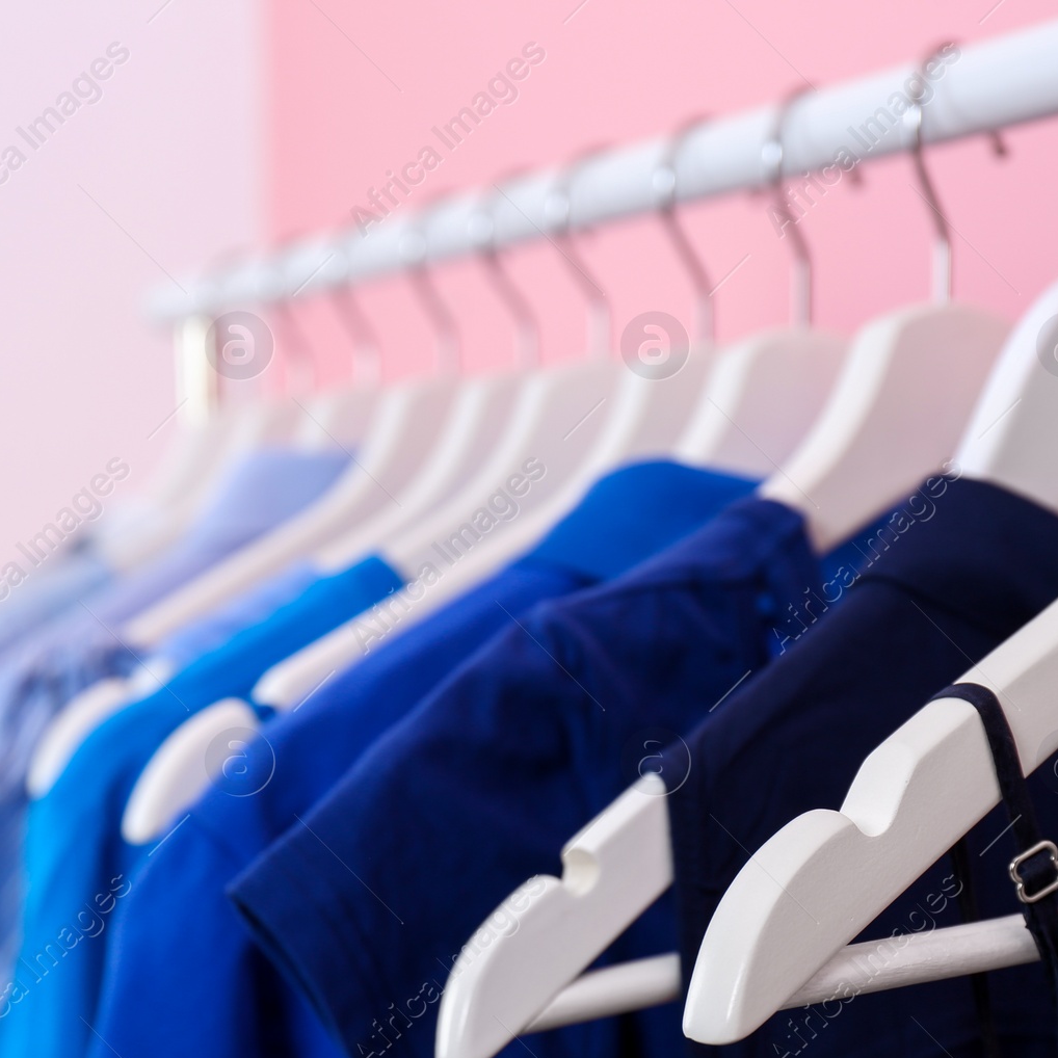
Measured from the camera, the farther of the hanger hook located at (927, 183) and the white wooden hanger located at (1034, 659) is the hanger hook.
